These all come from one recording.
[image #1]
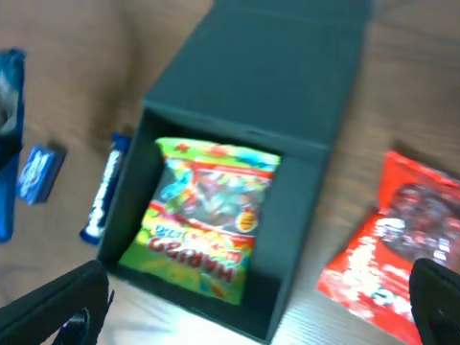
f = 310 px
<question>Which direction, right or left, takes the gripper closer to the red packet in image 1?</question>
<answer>right</answer>
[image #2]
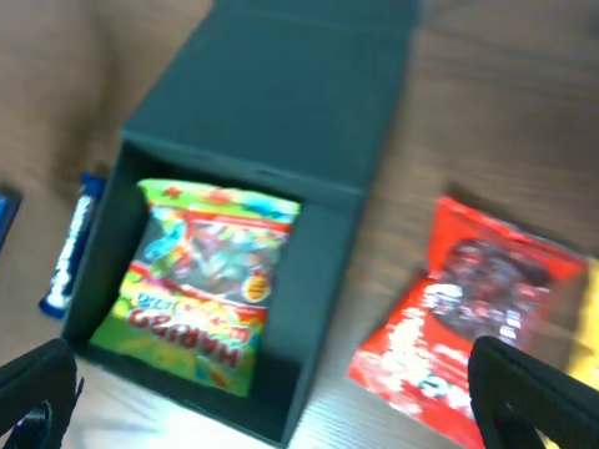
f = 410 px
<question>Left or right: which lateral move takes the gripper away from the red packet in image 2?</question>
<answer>left</answer>
